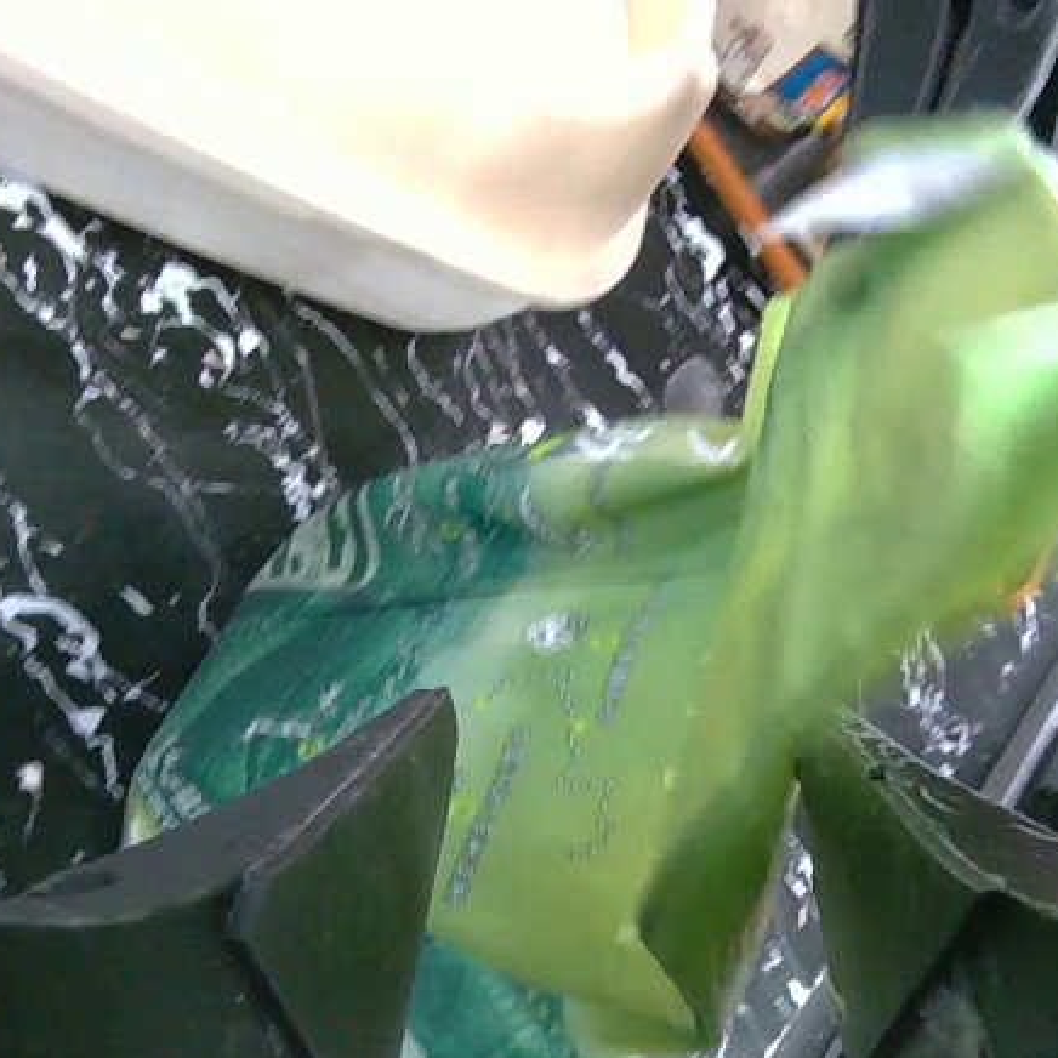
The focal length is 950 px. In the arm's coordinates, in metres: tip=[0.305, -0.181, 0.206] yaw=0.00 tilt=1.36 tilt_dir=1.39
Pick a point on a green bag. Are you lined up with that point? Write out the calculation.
Green bag: at (646, 605)
Where the gripper would land if lowered straight down: (619, 713)
Offset right in the picture: about 0.020 m
Offset up in the picture: about 0.030 m
Picture right, in the arm's axes = (cos(yaw), sin(yaw)) = (cos(0.00), sin(0.00)) = (1.000, 0.000)
Picture up, in the arm's axes = (-sin(yaw), cos(yaw)) = (0.000, 1.000)
Move = offset right * picture right + offset up * picture up = 0.020 * (1.000, 0.000) + 0.030 * (0.000, 1.000) = (0.020, 0.030) m
New position = tip + move = (0.305, -0.181) + (0.020, 0.030) = (0.325, -0.151) m
Length of the move = sqrt(0.020^2 + 0.030^2) = 0.036 m
Lined up (within 0.02 m)? 0.036 >= 0.02, so no
